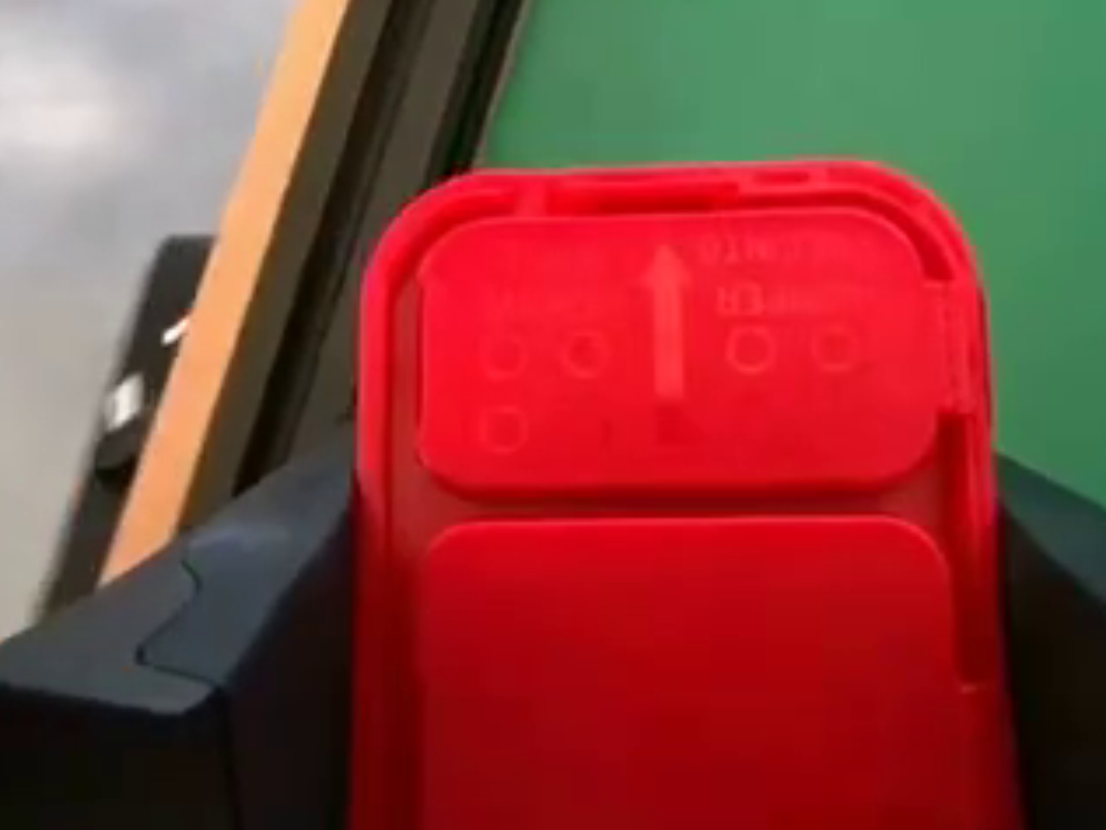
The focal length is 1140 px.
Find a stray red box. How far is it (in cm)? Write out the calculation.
Position in the image: (677, 604)
Endpoints: (358, 527), (992, 527)
Apparent span = 992 - 358 = 634 px
Actual span ≈ 4.5 cm
Depth = focal length × actual span / apparent span = 1140 × 4.5 / 634 = 8.1 cm
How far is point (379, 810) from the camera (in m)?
0.076
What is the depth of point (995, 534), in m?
0.080
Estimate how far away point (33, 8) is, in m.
1.149
